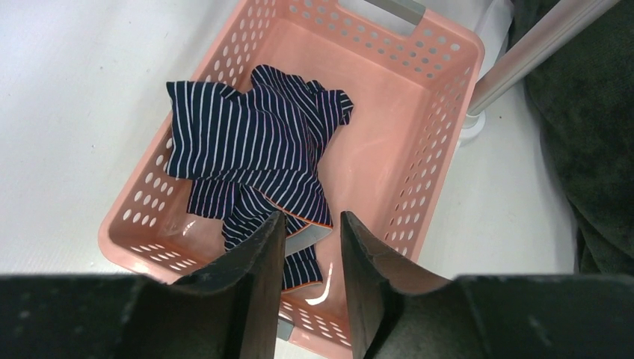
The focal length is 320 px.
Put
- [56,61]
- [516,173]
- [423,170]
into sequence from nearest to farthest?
[423,170], [56,61], [516,173]

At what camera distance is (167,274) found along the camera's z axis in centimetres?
21.1

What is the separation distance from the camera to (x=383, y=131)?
346 mm

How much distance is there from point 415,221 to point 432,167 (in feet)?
0.164

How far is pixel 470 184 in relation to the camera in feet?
1.153

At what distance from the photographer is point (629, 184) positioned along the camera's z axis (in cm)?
27.3

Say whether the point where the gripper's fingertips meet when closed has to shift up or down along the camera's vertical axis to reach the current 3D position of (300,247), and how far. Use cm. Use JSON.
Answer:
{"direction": "down", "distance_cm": 4.2}

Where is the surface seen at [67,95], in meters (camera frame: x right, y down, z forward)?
(-0.237, -0.082, 0.306)

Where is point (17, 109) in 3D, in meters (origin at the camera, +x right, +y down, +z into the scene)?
(-0.275, -0.066, 0.296)

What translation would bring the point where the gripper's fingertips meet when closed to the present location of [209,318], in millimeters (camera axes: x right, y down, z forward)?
(-15, 5, -98)

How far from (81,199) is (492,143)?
424mm

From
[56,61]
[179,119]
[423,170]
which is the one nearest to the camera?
[179,119]

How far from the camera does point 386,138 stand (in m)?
0.345

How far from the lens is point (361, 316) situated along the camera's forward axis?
0.095 m

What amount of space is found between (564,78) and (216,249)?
36.3 centimetres

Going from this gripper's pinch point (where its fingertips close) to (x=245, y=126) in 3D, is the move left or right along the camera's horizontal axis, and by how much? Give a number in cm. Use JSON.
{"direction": "left", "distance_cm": 4.7}

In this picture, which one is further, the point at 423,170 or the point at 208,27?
the point at 208,27

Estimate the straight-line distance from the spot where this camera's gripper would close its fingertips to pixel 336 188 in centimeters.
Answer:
17.6

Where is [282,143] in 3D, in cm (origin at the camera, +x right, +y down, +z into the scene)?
(-2.4, -2.7, 23.9)

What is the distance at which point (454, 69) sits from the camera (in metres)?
0.320

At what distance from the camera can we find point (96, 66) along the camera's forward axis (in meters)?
0.316

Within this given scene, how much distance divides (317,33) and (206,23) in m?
0.120

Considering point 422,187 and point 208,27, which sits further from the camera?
point 208,27

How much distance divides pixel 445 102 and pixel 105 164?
327mm

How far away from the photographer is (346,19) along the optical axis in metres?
0.323

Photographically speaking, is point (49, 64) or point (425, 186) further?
point (49, 64)

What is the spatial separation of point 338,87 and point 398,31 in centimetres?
7.9
